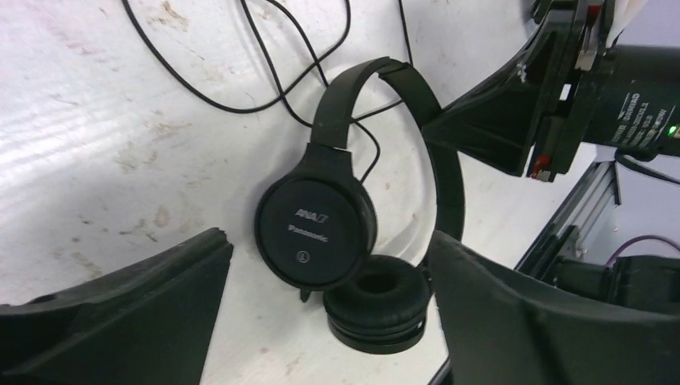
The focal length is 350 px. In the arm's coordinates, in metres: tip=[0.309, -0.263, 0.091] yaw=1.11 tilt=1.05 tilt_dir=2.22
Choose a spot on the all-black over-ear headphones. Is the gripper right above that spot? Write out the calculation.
All-black over-ear headphones: pixel (315, 216)
Going straight down, the gripper lands at: (270, 227)
Error right in the picture ≈ 0.016 m
Error up in the picture ≈ 0.007 m
Picture right, in the arm's axes = (cos(yaw), sin(yaw)) = (cos(1.11), sin(1.11)) = (0.445, 0.896)
Picture up, in the arm's axes = (-sin(yaw), cos(yaw)) = (-0.896, 0.445)
Move = error right × picture right + error up × picture up = 0.016 × (0.445, 0.896) + 0.007 × (-0.896, 0.445) = (0.001, 0.017) m
Goal = tip + move = (0.309, -0.263) + (0.001, 0.017) = (0.310, -0.246) m
Length of the move = √(0.001² + 0.017²) = 0.017 m
Lined up (within 0.02 m)? 0.017 < 0.02, so yes
